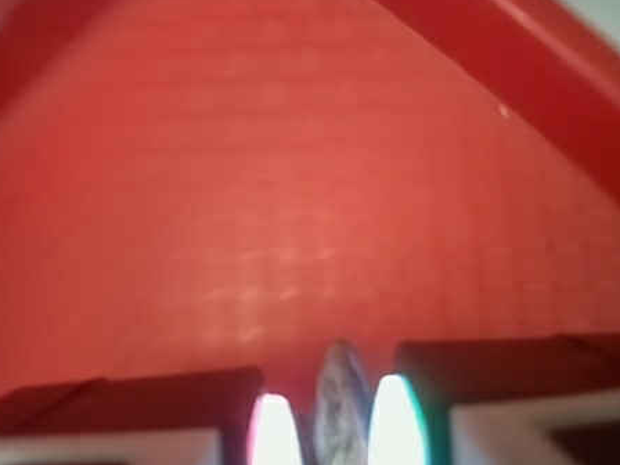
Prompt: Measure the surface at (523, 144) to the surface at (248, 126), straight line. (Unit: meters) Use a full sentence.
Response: As the crow flies, the surface at (523, 144) to the surface at (248, 126) is 0.069 m.

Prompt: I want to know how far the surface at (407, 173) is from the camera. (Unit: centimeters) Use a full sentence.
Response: From the lens, the surface at (407, 173) is about 11.1 cm away.

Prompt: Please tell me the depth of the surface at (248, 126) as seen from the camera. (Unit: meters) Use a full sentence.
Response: The camera is separated from the surface at (248, 126) by 0.115 m.

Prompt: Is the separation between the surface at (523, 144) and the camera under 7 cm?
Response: nope

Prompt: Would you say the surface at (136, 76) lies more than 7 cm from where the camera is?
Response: yep

